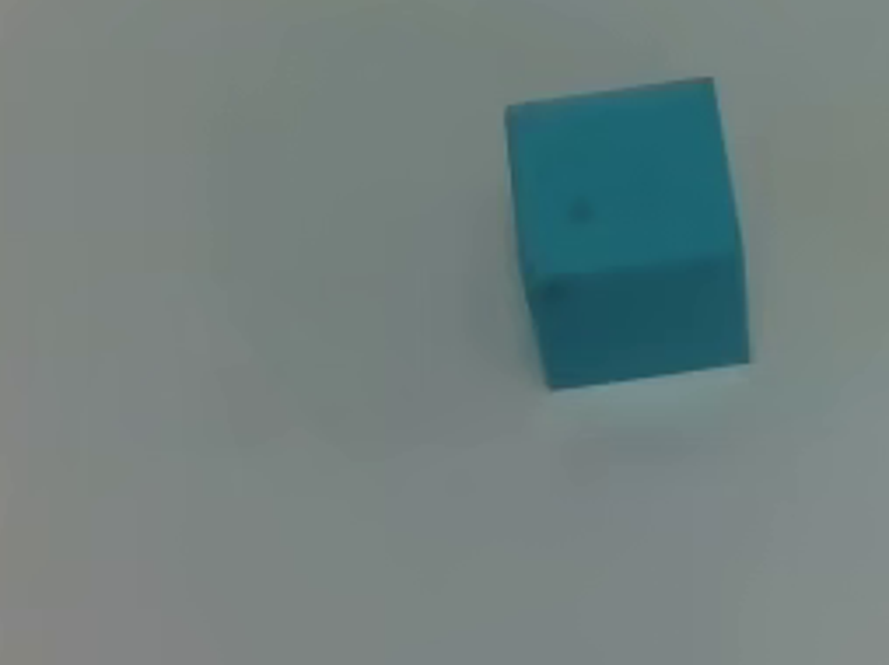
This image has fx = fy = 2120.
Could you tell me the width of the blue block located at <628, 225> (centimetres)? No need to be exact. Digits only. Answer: 4
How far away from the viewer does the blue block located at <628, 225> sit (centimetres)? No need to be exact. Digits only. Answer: 37
